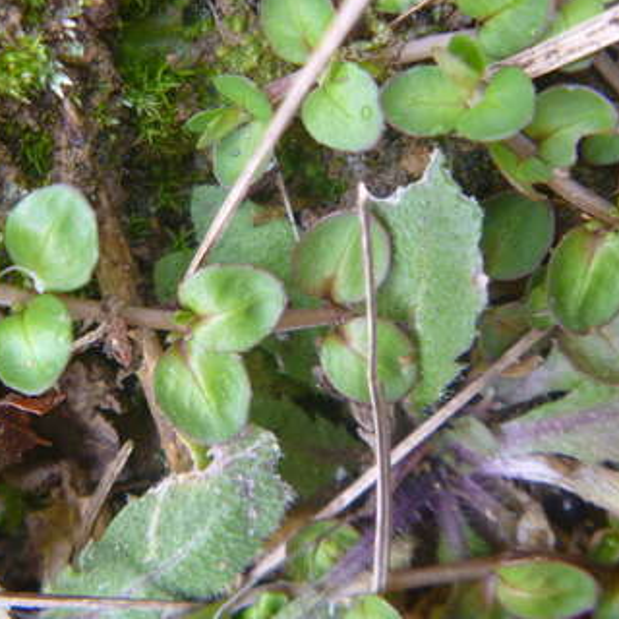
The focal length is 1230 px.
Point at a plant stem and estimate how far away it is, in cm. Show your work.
Position in the image: (378, 407)
Edges: (362, 186), (385, 585)
Size in pixels = sqrt((385 - 362)^2 + (585 - 186)^2) = 400 px
Real size ≈ 3.0 cm
Distance from the camera = focal length * real size / size in pixels = 1230 * 3.0 / 400 = 9.2 cm
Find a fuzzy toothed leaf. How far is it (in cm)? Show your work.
Position in the image: (434, 273)
Edges: (434, 157), (438, 397)
Size in pixels = sqrt((438 - 434)^2 + (397 - 157)^2) = 240 px
Real size ≈ 1.8 cm
Distance from the camera = focal length * real size / size in pixels = 1230 * 1.8 / 240 = 9.2 cm
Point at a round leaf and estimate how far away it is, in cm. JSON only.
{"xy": [55, 236], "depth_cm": 8.3}
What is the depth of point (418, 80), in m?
0.091
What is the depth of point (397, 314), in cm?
9.4
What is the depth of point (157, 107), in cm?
9.5
